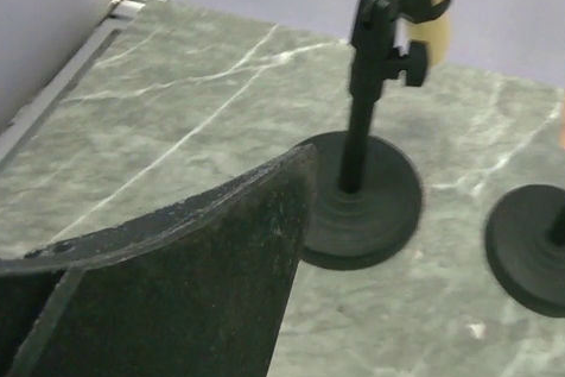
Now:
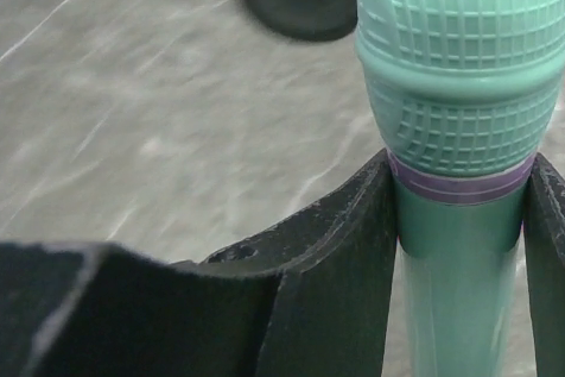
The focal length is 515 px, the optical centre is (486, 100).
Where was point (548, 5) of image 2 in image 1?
moved
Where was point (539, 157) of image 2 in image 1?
moved
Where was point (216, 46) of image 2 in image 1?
hidden
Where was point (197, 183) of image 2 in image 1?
out of view
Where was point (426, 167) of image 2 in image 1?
moved
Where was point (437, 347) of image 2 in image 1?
out of view
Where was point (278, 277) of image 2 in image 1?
on the gripper
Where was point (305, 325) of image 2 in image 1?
on the gripper
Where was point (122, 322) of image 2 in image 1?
on the gripper
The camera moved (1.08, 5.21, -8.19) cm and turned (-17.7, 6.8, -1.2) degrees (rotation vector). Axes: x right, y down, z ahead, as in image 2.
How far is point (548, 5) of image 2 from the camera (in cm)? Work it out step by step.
Match in image 1: it moved, so can't triangulate
Depth ≈ 9.2 cm
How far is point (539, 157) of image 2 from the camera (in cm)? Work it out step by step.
Match in image 1: it moved, so can't triangulate
Depth ≈ 13.3 cm
